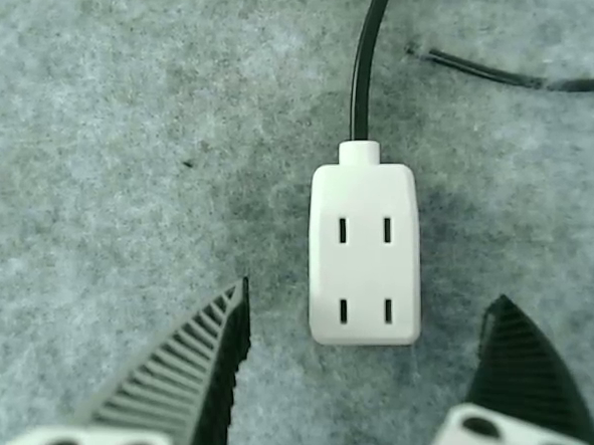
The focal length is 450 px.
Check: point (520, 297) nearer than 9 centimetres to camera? no
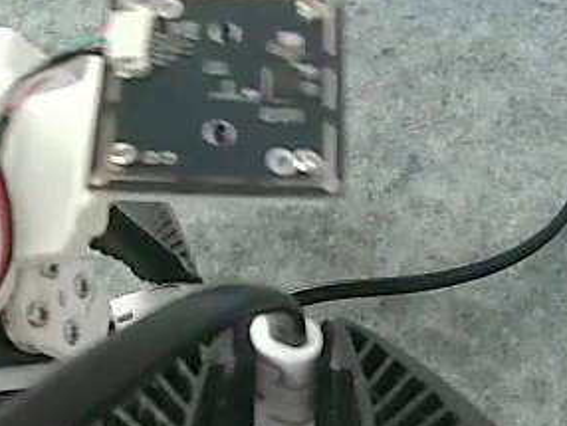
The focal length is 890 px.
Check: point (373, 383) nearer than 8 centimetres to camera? no
